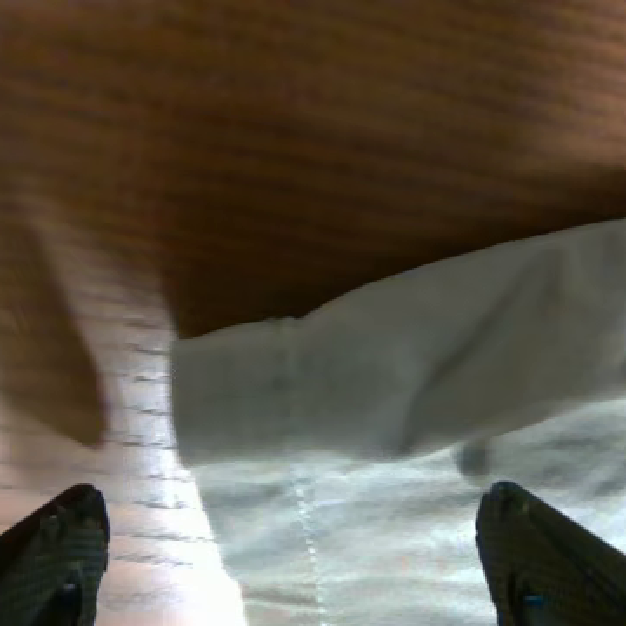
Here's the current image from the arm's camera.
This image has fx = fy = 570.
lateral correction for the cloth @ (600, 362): right
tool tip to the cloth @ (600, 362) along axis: 0.020 meters
